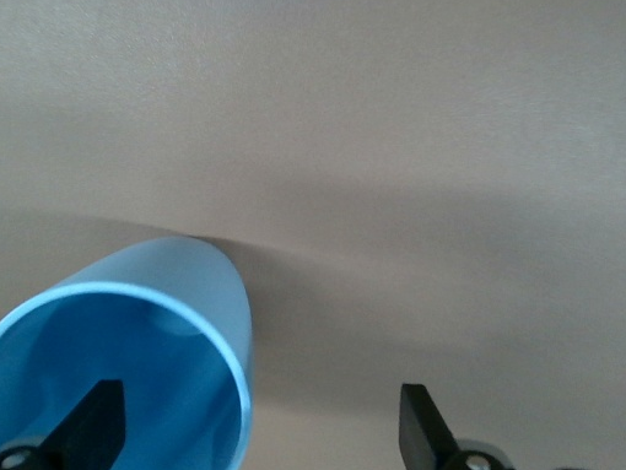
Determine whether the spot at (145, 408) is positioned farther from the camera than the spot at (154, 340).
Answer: No
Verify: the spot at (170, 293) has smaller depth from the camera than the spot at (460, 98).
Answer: Yes
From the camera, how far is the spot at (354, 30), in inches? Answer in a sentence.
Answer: The spot at (354, 30) has a depth from the camera of 8.2 inches.
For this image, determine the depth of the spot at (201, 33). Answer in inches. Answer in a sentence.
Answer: From the lens, the spot at (201, 33) is about 8.1 inches away.
